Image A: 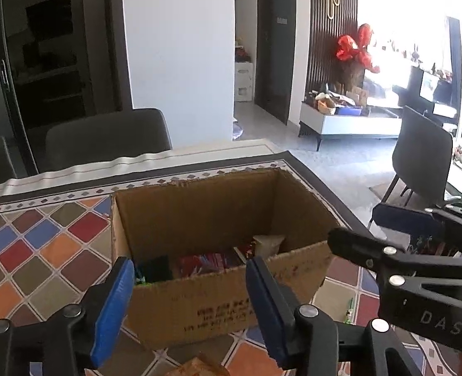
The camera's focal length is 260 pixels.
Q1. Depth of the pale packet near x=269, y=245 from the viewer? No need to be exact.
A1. The pale packet near x=269, y=245 sits about 0.4m away.

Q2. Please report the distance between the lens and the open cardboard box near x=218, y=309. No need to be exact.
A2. The depth is 0.2m.

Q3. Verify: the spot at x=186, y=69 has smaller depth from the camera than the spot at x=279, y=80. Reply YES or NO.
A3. YES

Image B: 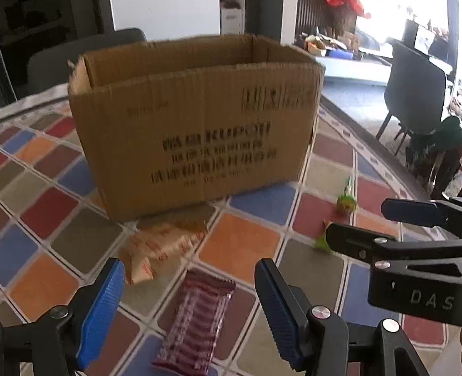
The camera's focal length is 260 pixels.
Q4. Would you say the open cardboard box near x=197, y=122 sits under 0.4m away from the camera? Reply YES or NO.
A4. YES

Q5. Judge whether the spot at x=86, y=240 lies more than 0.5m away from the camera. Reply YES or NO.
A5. NO

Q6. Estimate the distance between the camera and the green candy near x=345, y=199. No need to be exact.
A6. It's 0.3m away.

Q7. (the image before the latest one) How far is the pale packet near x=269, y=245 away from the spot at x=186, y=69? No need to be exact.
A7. I'd say 1.2m.

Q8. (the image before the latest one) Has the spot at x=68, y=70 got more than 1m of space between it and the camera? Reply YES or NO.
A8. YES

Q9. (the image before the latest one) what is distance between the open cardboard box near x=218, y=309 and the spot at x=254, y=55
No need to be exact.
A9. Looks like 3.5m.

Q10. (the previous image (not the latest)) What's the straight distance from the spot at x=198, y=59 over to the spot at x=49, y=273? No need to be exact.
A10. I get 1.3m.

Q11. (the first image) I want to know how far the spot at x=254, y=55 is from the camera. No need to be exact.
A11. About 3.2m from the camera.

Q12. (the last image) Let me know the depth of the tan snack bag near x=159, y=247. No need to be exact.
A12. 0.2m or so.

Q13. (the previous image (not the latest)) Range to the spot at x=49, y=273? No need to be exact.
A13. Maybe 0.3m.

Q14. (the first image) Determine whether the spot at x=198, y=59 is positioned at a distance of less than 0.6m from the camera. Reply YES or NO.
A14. NO

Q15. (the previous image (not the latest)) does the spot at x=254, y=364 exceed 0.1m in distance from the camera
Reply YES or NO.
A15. YES

